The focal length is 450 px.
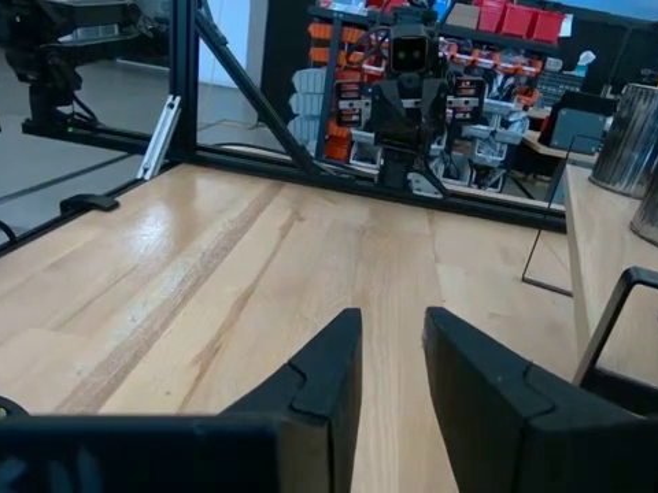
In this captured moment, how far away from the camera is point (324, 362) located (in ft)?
0.245

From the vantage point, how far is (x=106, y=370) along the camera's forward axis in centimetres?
31.3

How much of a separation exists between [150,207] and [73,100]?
33.9 centimetres

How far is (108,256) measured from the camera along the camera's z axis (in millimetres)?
453

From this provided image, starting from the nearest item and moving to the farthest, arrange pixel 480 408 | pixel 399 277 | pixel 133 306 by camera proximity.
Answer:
pixel 480 408 < pixel 133 306 < pixel 399 277

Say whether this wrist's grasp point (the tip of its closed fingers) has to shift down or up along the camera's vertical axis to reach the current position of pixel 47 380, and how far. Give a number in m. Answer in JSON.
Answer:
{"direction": "down", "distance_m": 0.070}

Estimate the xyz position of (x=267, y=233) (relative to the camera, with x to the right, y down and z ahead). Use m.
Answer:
(-0.076, -0.016, 0.559)

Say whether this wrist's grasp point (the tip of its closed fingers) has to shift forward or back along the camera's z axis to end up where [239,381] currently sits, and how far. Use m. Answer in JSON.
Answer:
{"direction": "forward", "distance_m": 0.213}

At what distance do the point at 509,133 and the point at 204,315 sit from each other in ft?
6.680

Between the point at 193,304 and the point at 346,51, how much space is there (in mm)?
2286

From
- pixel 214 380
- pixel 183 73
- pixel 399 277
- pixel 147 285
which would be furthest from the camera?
pixel 183 73

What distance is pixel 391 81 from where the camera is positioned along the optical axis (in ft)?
1.764

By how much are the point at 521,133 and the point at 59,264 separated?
2.109m

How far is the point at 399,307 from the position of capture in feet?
1.447

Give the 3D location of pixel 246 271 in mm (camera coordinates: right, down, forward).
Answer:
(-85, 26, 462)

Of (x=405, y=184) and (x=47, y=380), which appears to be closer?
(x=47, y=380)

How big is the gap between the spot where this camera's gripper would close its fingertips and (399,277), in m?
0.396

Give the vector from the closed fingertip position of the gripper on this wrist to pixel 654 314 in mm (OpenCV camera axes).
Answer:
(125, 10, 75)

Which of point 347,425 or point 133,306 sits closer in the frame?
point 347,425

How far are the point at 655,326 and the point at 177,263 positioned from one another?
1.333 ft

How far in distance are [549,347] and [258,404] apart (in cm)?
41.9

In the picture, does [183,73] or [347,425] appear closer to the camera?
[347,425]

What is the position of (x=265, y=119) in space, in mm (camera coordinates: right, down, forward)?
(-101, -202, 713)

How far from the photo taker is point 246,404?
0.062 m

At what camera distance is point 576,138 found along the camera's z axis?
2008 millimetres

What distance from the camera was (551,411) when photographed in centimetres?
5.7

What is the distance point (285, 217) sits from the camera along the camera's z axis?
2.015 feet
